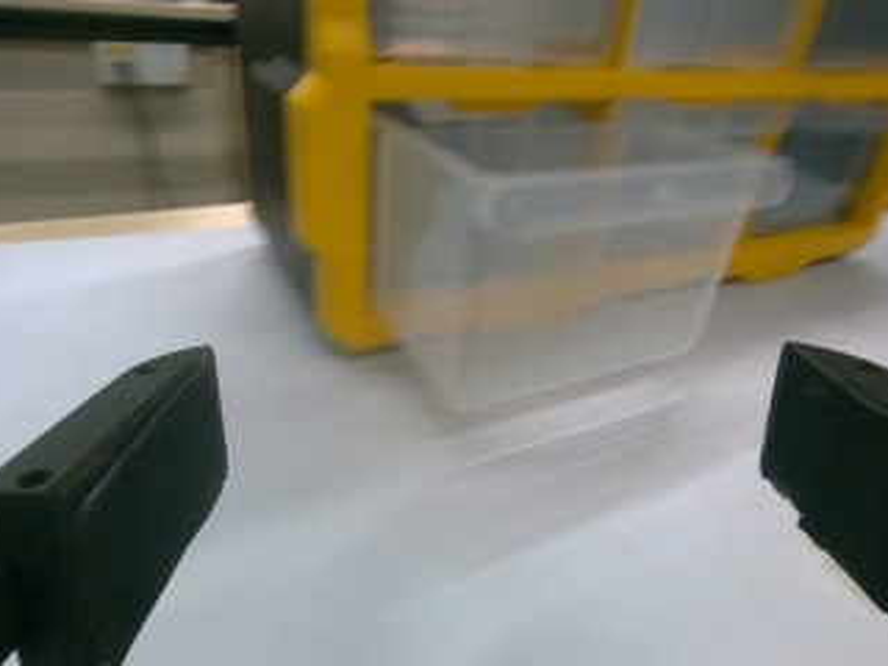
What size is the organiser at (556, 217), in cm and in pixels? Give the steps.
Physical size ≈ 12.9 cm
Edge pixels: (375, 261), (728, 257)
Size in pixels = √((728 − 375)² + (261 − 257)²) = 353 px
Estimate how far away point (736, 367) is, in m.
0.281
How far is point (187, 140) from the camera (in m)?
1.321
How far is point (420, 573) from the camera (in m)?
0.170
